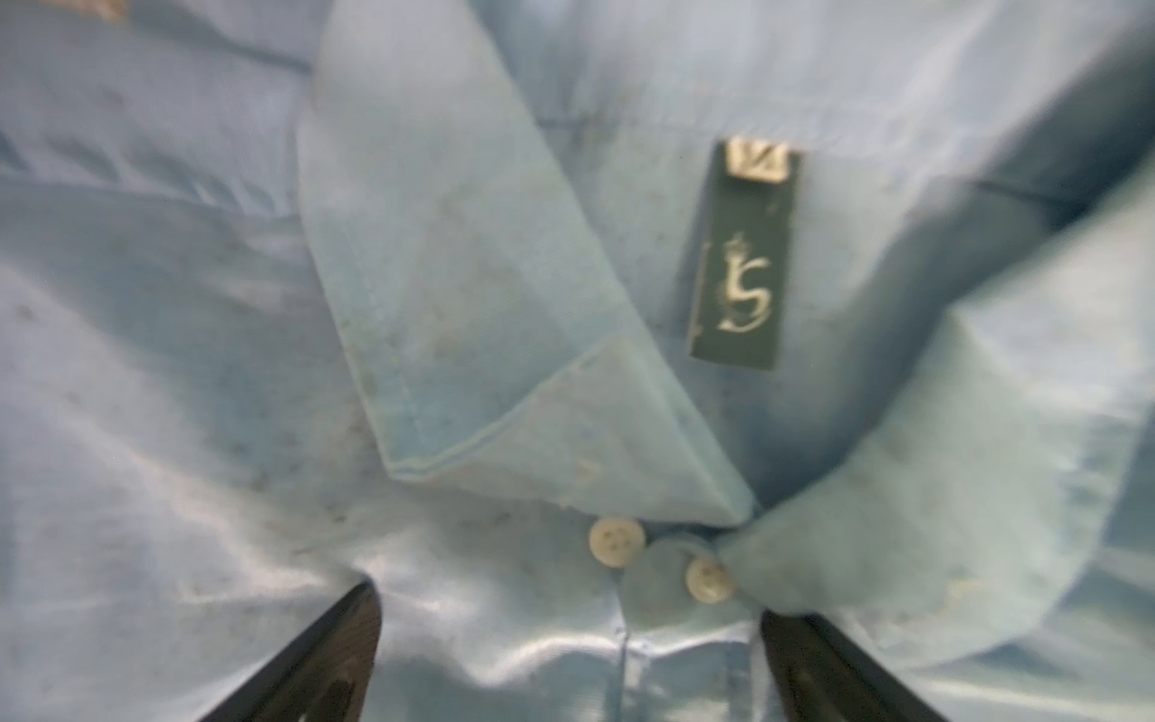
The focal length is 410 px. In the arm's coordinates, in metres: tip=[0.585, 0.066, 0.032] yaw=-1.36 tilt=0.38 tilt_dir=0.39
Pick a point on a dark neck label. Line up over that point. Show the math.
Dark neck label: pixel (743, 262)
Spot straight below the gripper: (565, 603)
Error right in the picture ~ 0.034 m
Error up in the picture ~ 0.070 m
Picture right, in the arm's axes = (cos(yaw), sin(yaw)) = (cos(-1.36), sin(-1.36)) = (0.209, -0.978)
Picture up, in the arm's axes = (-sin(yaw), cos(yaw)) = (0.978, 0.209)
Move = error right * picture right + error up * picture up = 0.034 * (0.209, -0.978) + 0.070 * (0.978, 0.209) = (0.076, -0.019) m
Target = tip + move = (0.585, 0.066) + (0.076, -0.019) = (0.661, 0.047) m
Length of the move = sqrt(0.076**2 + (-0.019)**2) = 0.078 m
Lined up already (within 0.02 m)? 0.078 >= 0.02, so no
